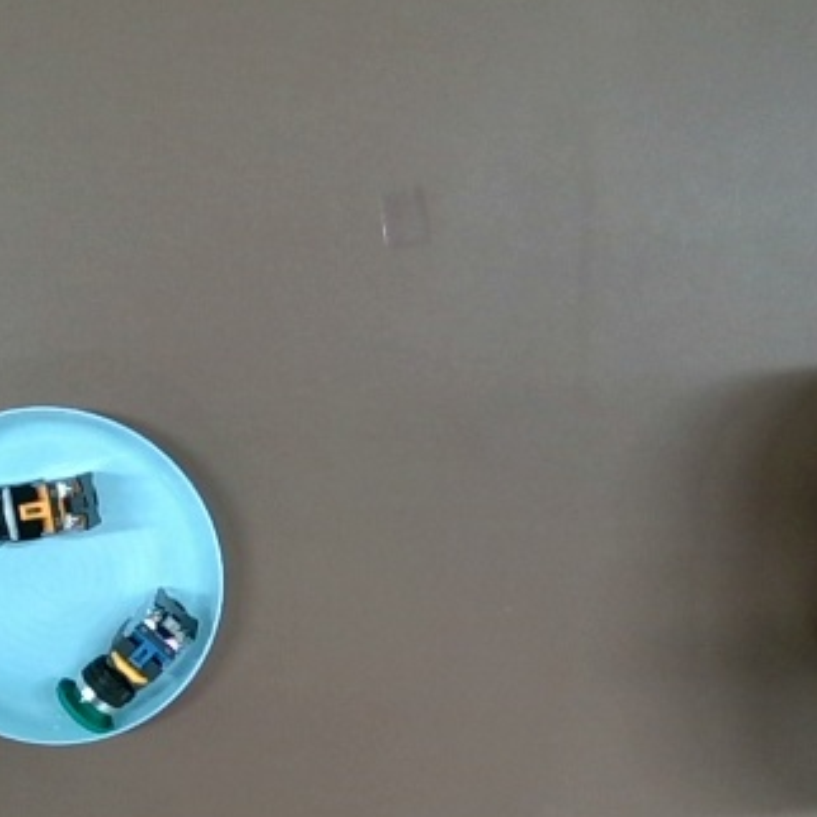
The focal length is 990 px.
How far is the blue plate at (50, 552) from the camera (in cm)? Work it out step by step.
Real span ≈ 18.1 cm
Edge pixels: (50, 409), (50, 742)
Apparent span = 742 - 409 = 333 px
Distance = focal length * real span / apparent span = 990 * 18.1 / 333 = 53.8 cm
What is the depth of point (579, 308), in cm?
52.4
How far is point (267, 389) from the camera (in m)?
0.53
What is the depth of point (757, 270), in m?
0.52
